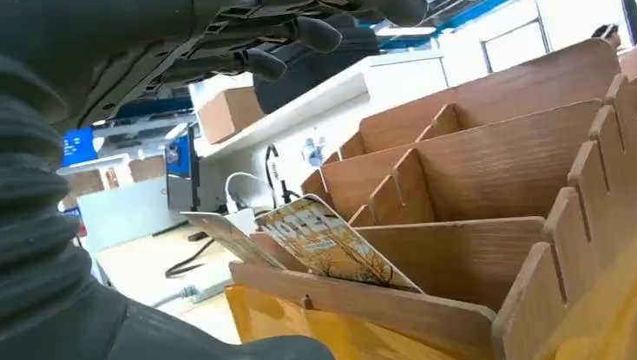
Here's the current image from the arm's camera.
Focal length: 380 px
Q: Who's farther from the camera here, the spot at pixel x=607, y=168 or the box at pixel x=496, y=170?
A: The box at pixel x=496, y=170, I'd say.
